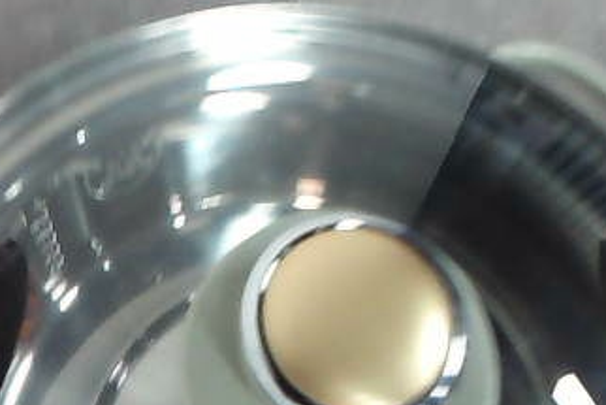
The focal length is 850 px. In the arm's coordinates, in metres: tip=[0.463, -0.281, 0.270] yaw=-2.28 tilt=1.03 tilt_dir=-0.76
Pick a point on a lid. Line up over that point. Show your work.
Lid: pixel (168, 147)
Going straight down, the gripper lands at: (297, 371)
Gap right in the picture ≈ -0.040 m
Gap up in the picture ≈ 0.095 m
Picture right, in the arm's axes = (cos(yaw), sin(yaw)) = (cos(-2.28), sin(-2.28)) = (-0.651, -0.759)
Picture up, in the arm's axes = (-sin(yaw), cos(yaw)) = (0.759, -0.651)
Move = gap right × picture right + gap up × picture up = -0.040 × (-0.651, -0.759) + 0.095 × (0.759, -0.651) = (0.098, -0.031) m
Goal = tip + move = (0.463, -0.281) + (0.098, -0.031) = (0.561, -0.312) m
Length of the move = √(0.098² + (-0.031)²) = 0.103 m
Lined up already (within 0.02 m)? 0.103 ≥ 0.02, so no
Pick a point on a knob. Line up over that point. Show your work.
Knob: pixel (347, 364)
Going straight down, the gripper lands at: (297, 371)
Gap right in the picture ≈ 0.009 m
Gap up in the picture ≈ 0.001 m
Picture right, in the arm's axes = (cos(yaw), sin(yaw)) = (cos(-2.28), sin(-2.28)) = (-0.651, -0.759)
Picture up, in the arm's axes = (-sin(yaw), cos(yaw)) = (0.759, -0.651)
Move = gap right × picture right + gap up × picture up = 0.009 × (-0.651, -0.759) + 0.001 × (0.759, -0.651) = (-0.005, -0.007) m
Goal = tip + move = (0.463, -0.281) + (-0.005, -0.007) = (0.458, -0.288) m
Length of the move = √((-0.005)² + (-0.007)²) = 0.009 m
Lined up already (within 0.02 m)? 0.009 < 0.02, so yes
